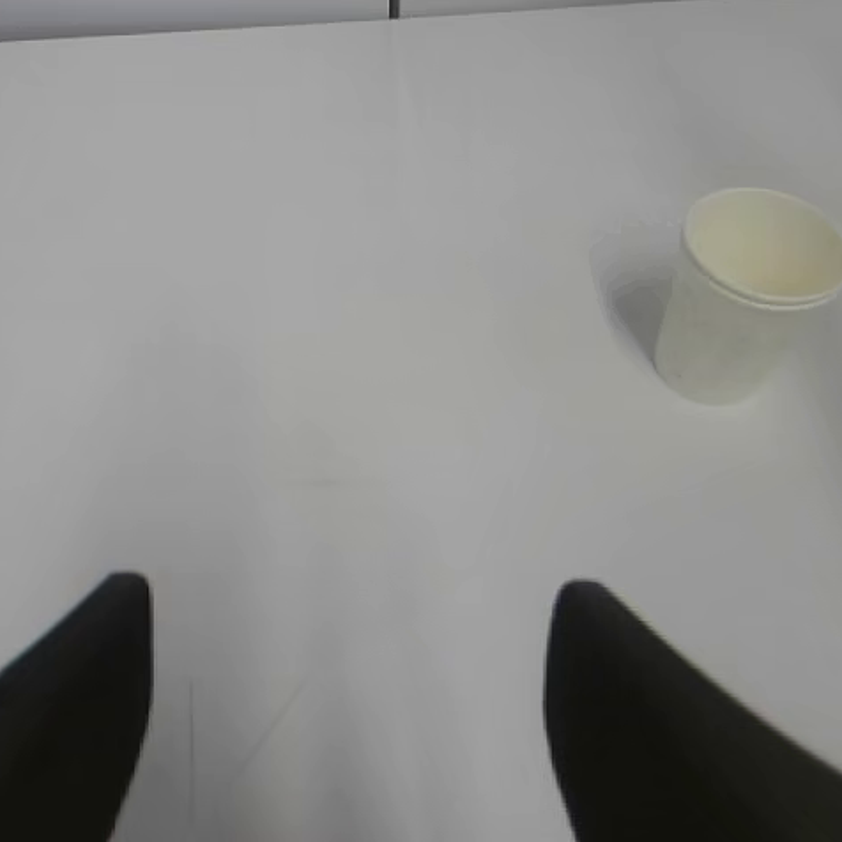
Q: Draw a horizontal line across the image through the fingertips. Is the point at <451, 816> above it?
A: no
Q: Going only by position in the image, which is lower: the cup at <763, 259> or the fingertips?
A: the fingertips
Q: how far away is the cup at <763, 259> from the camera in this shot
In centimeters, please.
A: roughly 39.1 cm
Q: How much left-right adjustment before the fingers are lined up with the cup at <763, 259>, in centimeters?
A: 18.2 cm right
